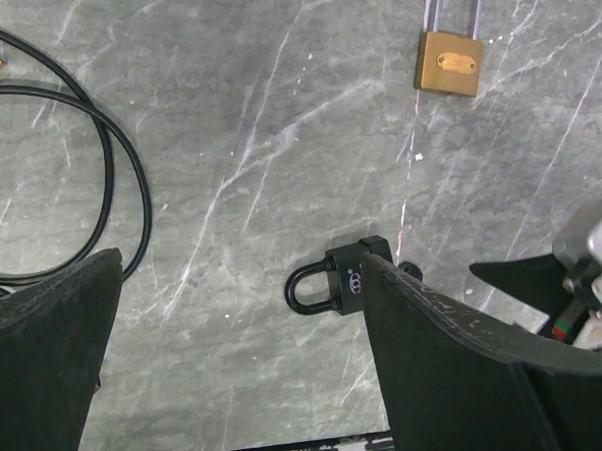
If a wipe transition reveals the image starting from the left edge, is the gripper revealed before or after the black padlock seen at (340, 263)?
before

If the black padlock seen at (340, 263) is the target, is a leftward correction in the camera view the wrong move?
yes

